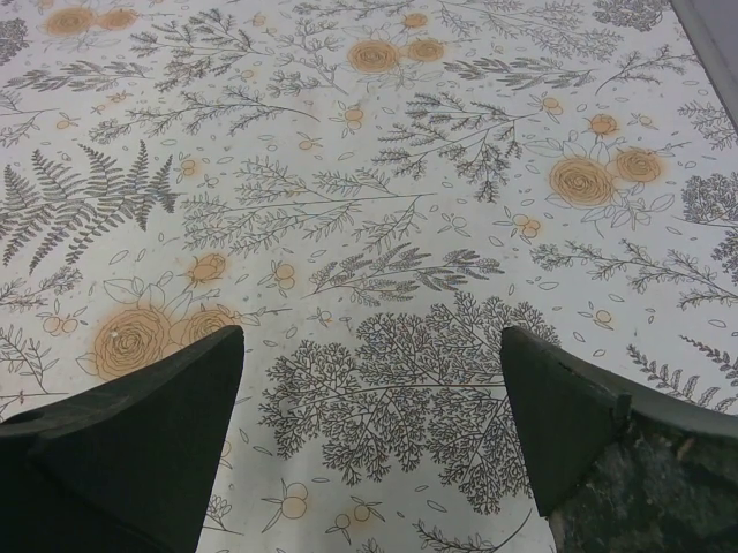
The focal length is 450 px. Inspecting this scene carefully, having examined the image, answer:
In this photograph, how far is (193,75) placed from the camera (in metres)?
0.342

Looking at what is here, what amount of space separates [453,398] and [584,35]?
0.312m

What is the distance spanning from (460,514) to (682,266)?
0.185 meters

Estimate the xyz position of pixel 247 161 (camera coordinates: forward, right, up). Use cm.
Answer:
(29.9, -8.3, 7.9)

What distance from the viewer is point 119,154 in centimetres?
30.5

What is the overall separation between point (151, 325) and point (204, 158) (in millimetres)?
121

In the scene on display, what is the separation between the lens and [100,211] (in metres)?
0.282

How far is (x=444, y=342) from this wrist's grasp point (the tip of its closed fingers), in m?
0.095

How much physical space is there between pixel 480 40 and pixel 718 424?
35.3 centimetres

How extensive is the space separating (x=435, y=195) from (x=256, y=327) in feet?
0.440

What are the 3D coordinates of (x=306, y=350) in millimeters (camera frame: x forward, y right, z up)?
(235, -35, -36)

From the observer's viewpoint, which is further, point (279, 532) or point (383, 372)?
point (383, 372)

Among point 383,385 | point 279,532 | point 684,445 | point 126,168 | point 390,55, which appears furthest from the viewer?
point 390,55

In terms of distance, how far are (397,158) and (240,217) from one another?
0.353ft

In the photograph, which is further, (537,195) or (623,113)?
(623,113)

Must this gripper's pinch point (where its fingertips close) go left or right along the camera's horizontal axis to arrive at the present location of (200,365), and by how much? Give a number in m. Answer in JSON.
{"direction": "left", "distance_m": 0.043}

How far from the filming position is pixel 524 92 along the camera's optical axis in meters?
0.324

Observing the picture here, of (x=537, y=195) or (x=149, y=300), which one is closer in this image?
(x=149, y=300)

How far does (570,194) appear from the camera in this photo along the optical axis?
280 millimetres

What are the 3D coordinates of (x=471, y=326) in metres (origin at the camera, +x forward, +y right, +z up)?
(0.240, 0.052, -0.024)

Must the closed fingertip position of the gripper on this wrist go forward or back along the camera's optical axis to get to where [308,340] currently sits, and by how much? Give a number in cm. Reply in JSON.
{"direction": "forward", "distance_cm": 8.9}

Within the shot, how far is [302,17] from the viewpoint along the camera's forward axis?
37.3 centimetres

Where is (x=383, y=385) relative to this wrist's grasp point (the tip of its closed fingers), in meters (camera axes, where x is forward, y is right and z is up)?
(0.077, 0.006, -0.033)

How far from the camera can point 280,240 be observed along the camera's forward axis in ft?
0.880

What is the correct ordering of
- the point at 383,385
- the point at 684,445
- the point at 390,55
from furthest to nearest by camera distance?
1. the point at 390,55
2. the point at 383,385
3. the point at 684,445

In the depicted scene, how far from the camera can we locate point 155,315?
24.7cm

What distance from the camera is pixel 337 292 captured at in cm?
25.1
